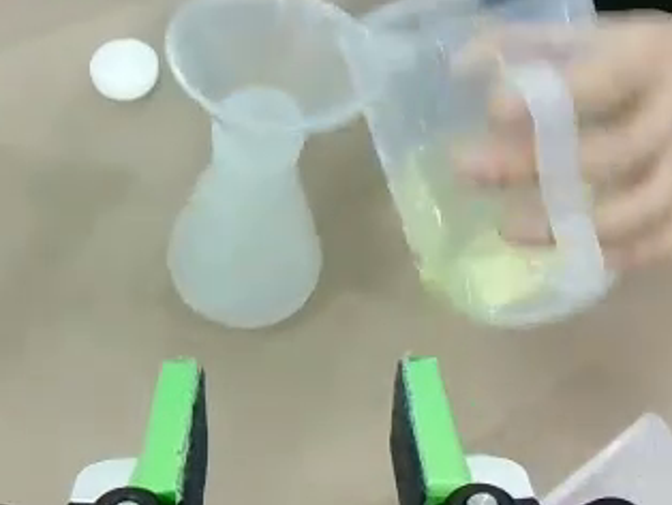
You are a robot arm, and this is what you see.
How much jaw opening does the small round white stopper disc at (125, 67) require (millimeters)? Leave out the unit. 53
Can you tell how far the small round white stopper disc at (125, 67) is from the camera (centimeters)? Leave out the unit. 60.0
